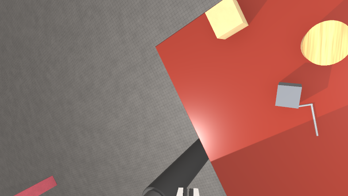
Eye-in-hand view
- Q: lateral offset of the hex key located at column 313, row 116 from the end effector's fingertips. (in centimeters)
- right: 22.0 cm
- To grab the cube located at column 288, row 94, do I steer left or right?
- right
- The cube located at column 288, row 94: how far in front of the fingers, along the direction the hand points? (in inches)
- 10.2 in
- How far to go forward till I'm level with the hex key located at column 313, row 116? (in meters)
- 0.261 m
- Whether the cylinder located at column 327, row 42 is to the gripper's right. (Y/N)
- Y
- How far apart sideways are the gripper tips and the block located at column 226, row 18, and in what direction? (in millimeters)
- right: 54 mm
